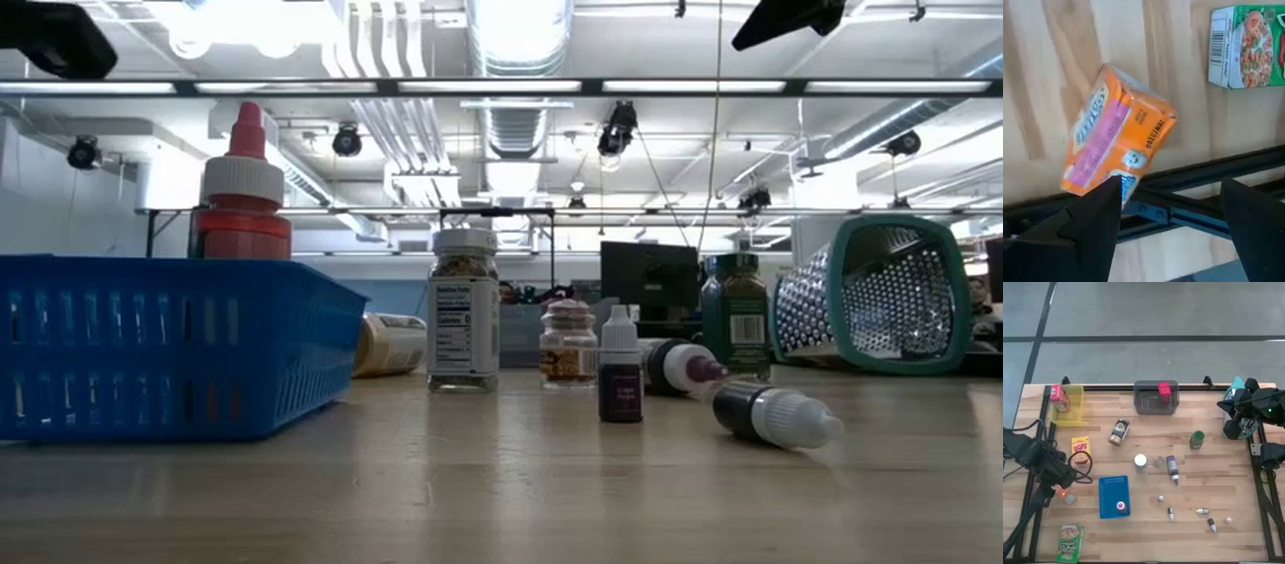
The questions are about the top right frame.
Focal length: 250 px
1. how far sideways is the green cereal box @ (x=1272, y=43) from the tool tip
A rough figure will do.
4in to the right or so.
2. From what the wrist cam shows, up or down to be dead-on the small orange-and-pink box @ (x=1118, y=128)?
Move the hand up.
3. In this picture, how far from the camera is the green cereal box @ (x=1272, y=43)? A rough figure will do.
The depth is 9in.
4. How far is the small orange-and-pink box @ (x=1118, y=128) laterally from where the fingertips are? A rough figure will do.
1in to the left or so.
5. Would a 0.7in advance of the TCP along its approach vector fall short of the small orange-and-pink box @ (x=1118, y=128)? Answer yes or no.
Yes.
